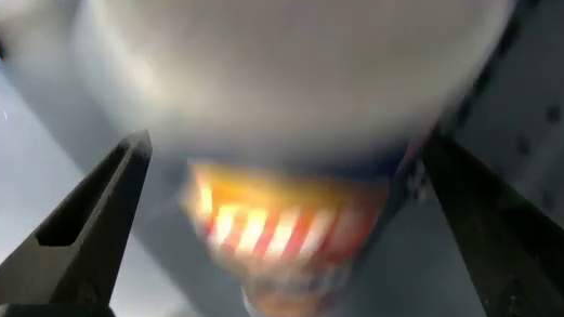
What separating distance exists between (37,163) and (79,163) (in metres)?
0.046

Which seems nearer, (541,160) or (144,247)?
(541,160)

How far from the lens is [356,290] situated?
0.238 metres

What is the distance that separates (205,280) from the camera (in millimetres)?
251

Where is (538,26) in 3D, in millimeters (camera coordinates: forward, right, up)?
(118, 84, 43)

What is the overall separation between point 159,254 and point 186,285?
3.4cm

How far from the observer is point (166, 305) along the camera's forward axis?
0.245 m

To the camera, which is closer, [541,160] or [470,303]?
[541,160]

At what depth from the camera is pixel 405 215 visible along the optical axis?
0.253m

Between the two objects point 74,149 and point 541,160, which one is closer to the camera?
point 541,160

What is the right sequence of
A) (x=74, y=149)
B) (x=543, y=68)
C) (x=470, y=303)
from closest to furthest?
(x=543, y=68) < (x=470, y=303) < (x=74, y=149)

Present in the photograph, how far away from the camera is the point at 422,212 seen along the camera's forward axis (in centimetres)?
25.1

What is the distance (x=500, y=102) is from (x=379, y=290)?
0.474 ft

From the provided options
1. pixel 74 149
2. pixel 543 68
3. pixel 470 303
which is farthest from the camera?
pixel 74 149

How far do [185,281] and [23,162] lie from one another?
0.216 meters

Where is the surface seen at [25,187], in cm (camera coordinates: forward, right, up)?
(31.3, -23.7, -2.7)

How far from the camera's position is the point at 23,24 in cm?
40.8

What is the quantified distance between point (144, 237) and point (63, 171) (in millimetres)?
117

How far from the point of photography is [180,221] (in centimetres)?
28.0

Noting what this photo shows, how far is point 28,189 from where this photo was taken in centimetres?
31.2

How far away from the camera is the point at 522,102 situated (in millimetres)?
140

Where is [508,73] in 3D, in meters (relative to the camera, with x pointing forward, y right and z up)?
(0.135, 0.084, 0.032)

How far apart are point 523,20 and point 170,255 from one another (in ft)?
0.820
